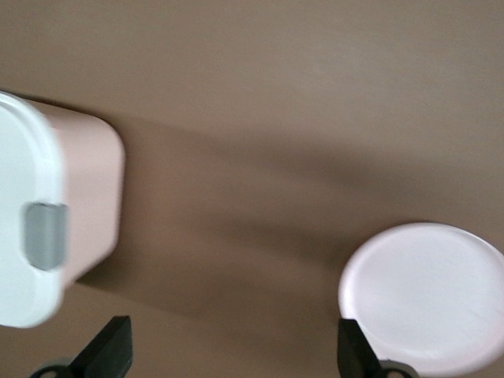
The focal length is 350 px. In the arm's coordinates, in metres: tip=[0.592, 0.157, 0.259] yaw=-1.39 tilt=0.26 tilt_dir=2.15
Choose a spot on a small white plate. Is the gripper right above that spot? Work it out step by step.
Small white plate: pixel (434, 297)
Going straight down, the gripper lands at: (304, 201)
Offset right in the image ≈ 0.152 m
Offset up in the image ≈ -0.108 m
Image right, in the arm's axes = (cos(yaw), sin(yaw)) = (cos(-1.39), sin(-1.39)) = (0.180, -0.984)
Image up, in the arm's axes = (-sin(yaw), cos(yaw)) = (0.984, 0.180)
Move = offset right · image right + offset up · image up = 0.152 · (0.180, -0.984) + (-0.108) · (0.984, 0.180) = (-0.079, -0.169) m
Goal = tip + move = (0.592, 0.157) + (-0.079, -0.169) = (0.513, -0.012) m
Distance to move = √((-0.079)² + (-0.169)²) = 0.187 m
Lined up (within 0.02 m)? 0.187 ≥ 0.02, so no
